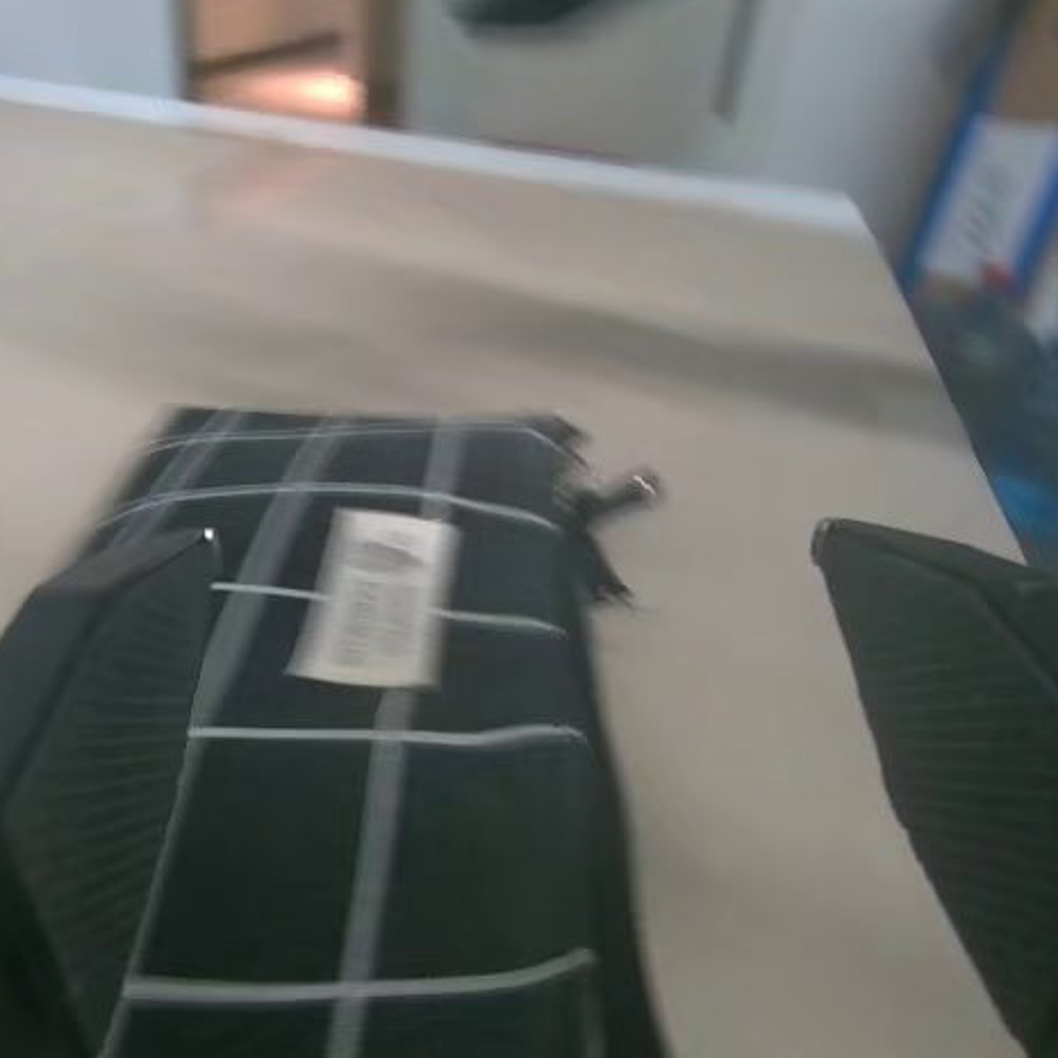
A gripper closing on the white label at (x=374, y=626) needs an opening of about 2.7cm.
